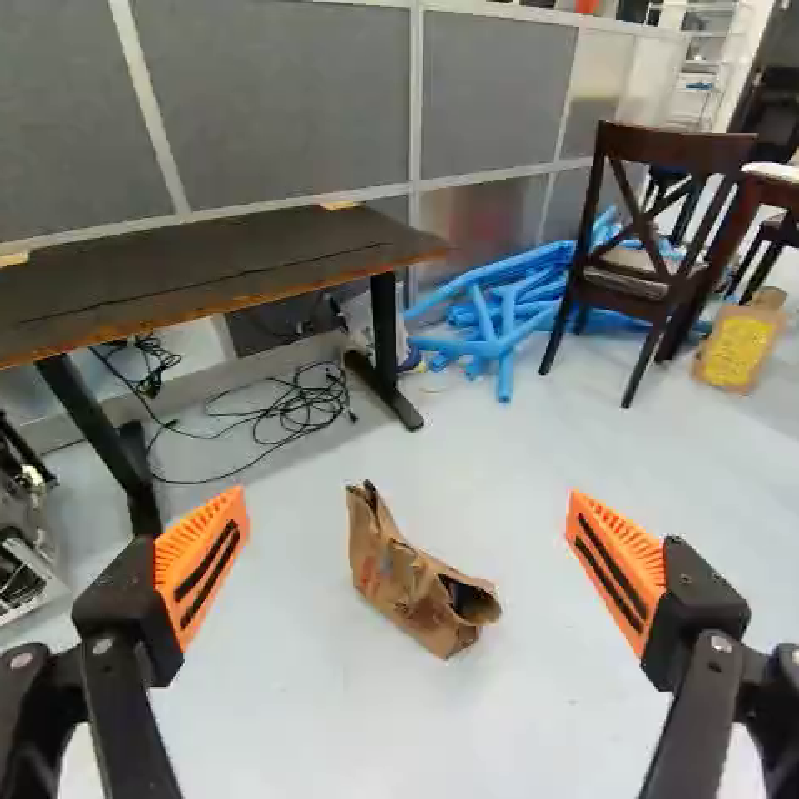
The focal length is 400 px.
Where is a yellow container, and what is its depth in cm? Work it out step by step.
Pixel: (739, 348)
Opposite edges: (715, 321), (771, 352)
Apparent size = √((771 - 715)² + (352 - 321)²) = 64 px
Actual size ≈ 24.0 cm
Depth = focal length × actual size / apparent size = 400 × 24.0 / 64 = 150.0 cm
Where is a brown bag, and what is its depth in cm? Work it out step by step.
Pixel: (395, 583)
Opposite edges: (348, 525), (480, 635)
Apparent size = √((480 - 348)² + (635 - 525)²) = 172 px
Actual size ≈ 37.6 cm
Depth = focal length × actual size / apparent size = 400 × 37.6 / 172 = 87.4 cm
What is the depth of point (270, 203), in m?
1.365
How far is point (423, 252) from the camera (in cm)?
106.0
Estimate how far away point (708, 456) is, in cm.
138.1
